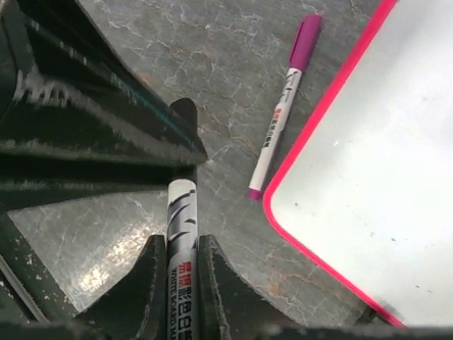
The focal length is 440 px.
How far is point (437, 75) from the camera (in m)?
0.191
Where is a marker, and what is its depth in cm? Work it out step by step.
Position in the image: (310, 26)
Opposite edges: (252, 199), (313, 14)
Apparent size = √((313 - 252)² + (199 - 14)²) = 195 px
Physical size ≈ 14.1 cm
Depth = focal length × physical size / apparent size = 440 × 14.1 / 195 = 31.8 cm
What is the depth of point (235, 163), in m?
0.336
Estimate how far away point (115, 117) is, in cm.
11.9
